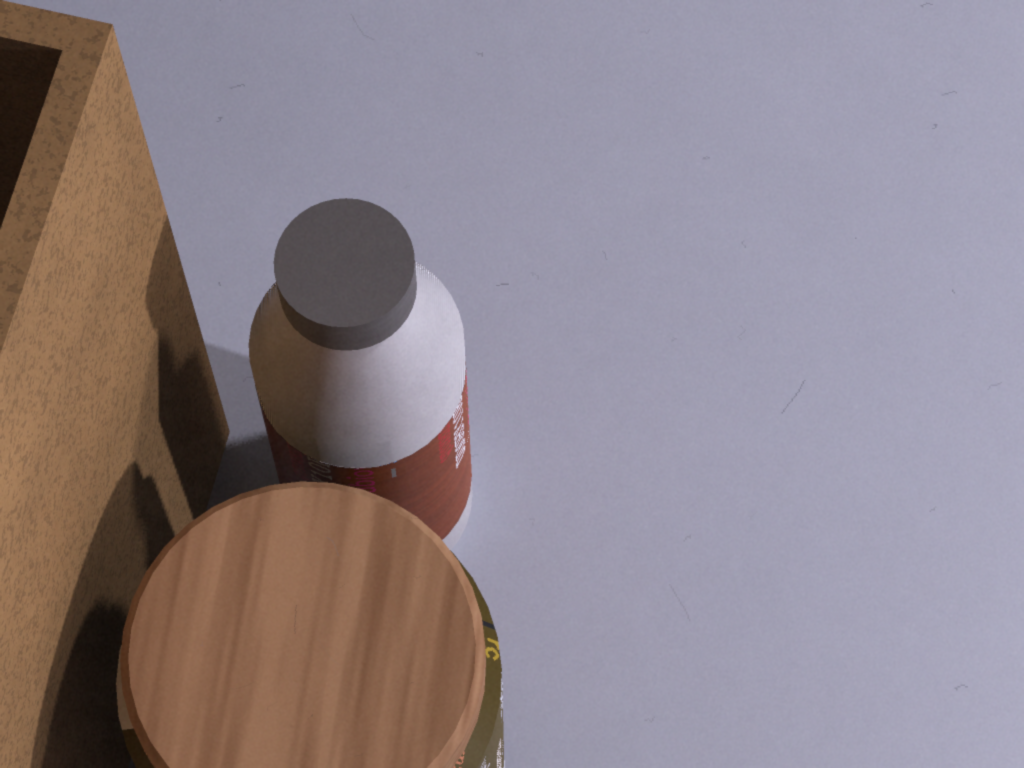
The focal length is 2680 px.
Need depth of the surface at column 92, row 367 from the camera. Reply in plain English.
Its depth is about 55.3 cm.
Need depth of the bottle near column 364, row 365 from the camera. Reply in plain English.
Its depth is about 58.3 cm.
Need depth of the surface at column 423, row 475 from the camera. Reply in plain English.
Its depth is about 63.4 cm.
Need depth of the surface at column 185, row 505 from the camera. Reply in plain English.
Its depth is about 67.8 cm.
